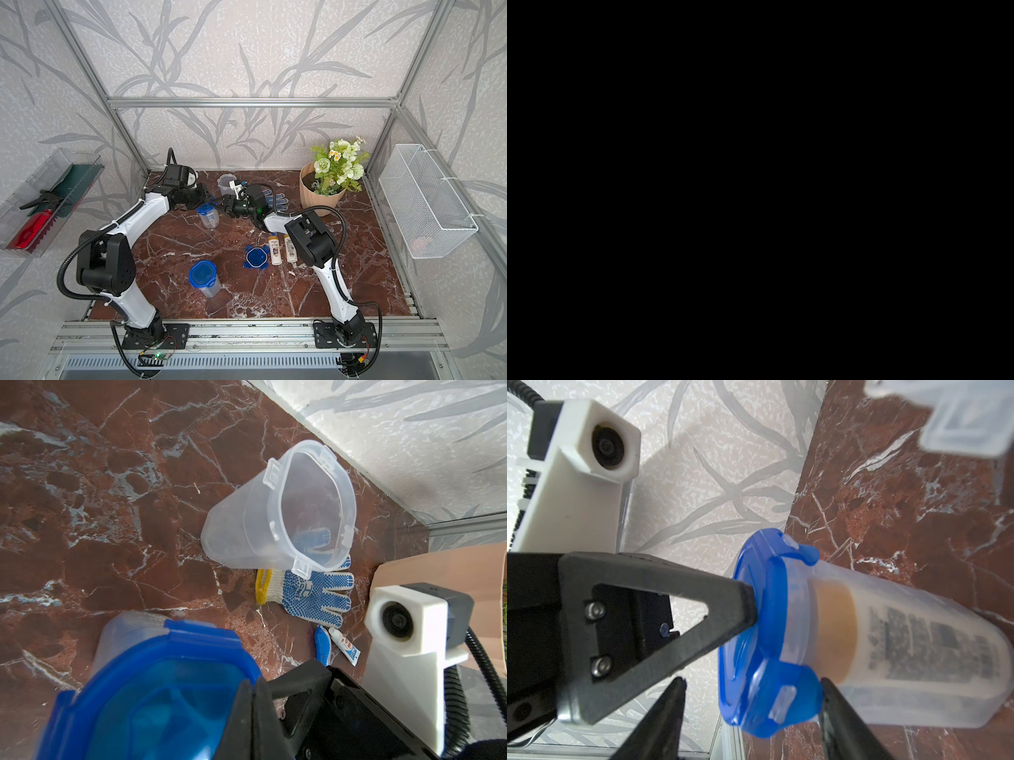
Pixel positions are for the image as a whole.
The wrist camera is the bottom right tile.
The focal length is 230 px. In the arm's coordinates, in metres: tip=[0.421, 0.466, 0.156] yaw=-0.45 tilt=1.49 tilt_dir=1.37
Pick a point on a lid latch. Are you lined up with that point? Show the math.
Lid latch: pixel (786, 697)
Spot straight below the gripper: (858, 703)
Gap right in the picture ≈ 0.013 m (measured parallel to the ground, though from here the point appears left of the landing spot)
Gap up in the picture ≈ -0.007 m (measured parallel to the ground, though from here the point appears above the landing spot)
Picture right, in the arm's axes = (cos(yaw), sin(yaw)) = (cos(-0.45), sin(-0.45)) = (0.900, -0.435)
Picture up, in the arm's axes = (-sin(yaw), cos(yaw)) = (0.435, 0.900)
Move = gap right × picture right + gap up × picture up = 0.013 × (0.900, -0.435) + (-0.007) × (0.435, 0.900) = (0.009, -0.012) m
New position = tip + move = (0.421, 0.466) + (0.009, -0.012) = (0.430, 0.454) m
Distance to move = √(0.009² + (-0.012)²) = 0.015 m
Lined up (within 0.02 m)? 0.015 < 0.02, so yes
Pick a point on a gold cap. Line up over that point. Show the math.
Gold cap: pixel (837, 634)
Spot straight below the gripper: (858, 703)
Gap right in the picture ≈ 0.026 m (measured parallel to the ground, though from here the point appears left of the landing spot)
Gap up in the picture ≈ 0.013 m
Picture right, in the arm's axes = (cos(yaw), sin(yaw)) = (cos(-0.45), sin(-0.45)) = (0.900, -0.435)
Picture up, in the arm's axes = (-sin(yaw), cos(yaw)) = (0.435, 0.900)
Move = gap right × picture right + gap up × picture up = 0.026 × (0.900, -0.435) + 0.013 × (0.435, 0.900) = (0.029, 0.000) m
New position = tip + move = (0.421, 0.466) + (0.029, 0.000) = (0.450, 0.466) m
Distance to move = √(0.029² + 0.000²) = 0.029 m
Lined up to begin with (within 0.02 m)? 0.029 ≥ 0.02, so no
